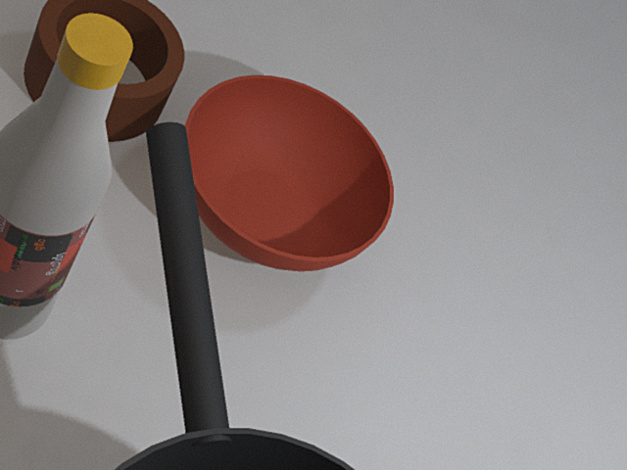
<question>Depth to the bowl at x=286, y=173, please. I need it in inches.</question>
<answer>32 inches</answer>
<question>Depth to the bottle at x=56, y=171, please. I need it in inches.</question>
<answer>21 inches</answer>
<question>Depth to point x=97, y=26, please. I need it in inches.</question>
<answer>20 inches</answer>
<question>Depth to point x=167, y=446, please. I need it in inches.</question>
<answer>21 inches</answer>
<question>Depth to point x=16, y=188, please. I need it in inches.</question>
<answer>22 inches</answer>
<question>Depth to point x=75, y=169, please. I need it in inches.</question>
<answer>21 inches</answer>
